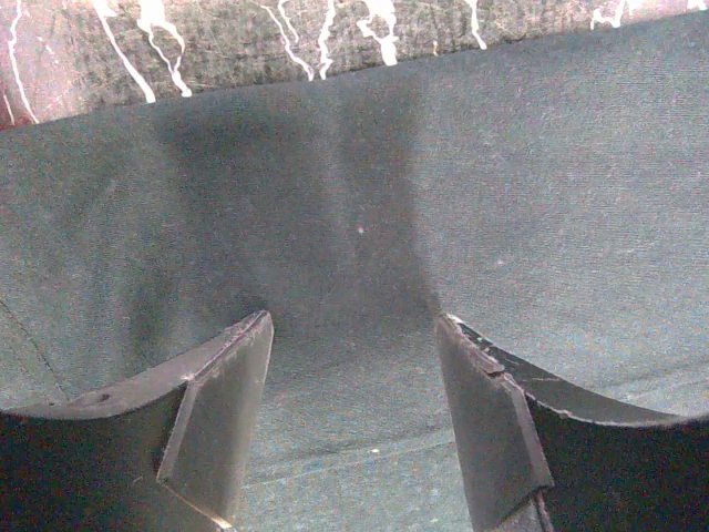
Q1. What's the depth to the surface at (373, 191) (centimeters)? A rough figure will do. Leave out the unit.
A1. 14

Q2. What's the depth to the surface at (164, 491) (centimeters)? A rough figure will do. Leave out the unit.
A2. 7

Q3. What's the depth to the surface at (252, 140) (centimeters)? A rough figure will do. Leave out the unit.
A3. 13

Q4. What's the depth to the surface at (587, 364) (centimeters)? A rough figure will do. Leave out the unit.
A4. 18

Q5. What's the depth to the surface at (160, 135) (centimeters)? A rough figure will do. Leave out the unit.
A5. 13

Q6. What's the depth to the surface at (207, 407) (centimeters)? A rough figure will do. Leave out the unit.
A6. 9

